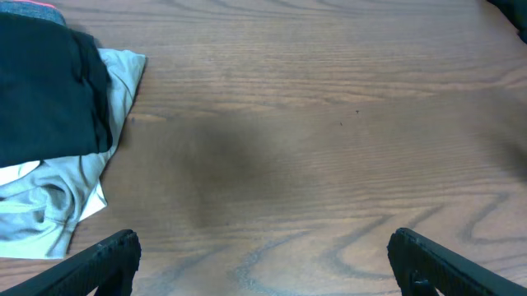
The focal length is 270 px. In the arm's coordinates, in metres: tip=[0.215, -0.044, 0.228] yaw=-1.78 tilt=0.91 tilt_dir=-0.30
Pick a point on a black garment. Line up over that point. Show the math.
Black garment: at (53, 73)
Where the gripper would land: (238, 266)
Error right in the picture ~ -0.208 m
Error up in the picture ~ 0.180 m
Picture right, in the arm's axes = (cos(yaw), sin(yaw)) = (cos(-1.78), sin(-1.78)) = (-0.208, -0.978)
Picture up, in the arm's axes = (-sin(yaw), cos(yaw)) = (0.978, -0.208)
Move = error right * picture right + error up * picture up = -0.208 * (-0.208, -0.978) + 0.180 * (0.978, -0.208) = (0.219, 0.166) m
New position = tip + move = (0.215, -0.044) + (0.219, 0.166) = (0.434, 0.122) m
Length of the move = sqrt(0.219**2 + 0.166**2) = 0.275 m
Lined up before the move (within 0.02 m)? 0.275 >= 0.02, so no
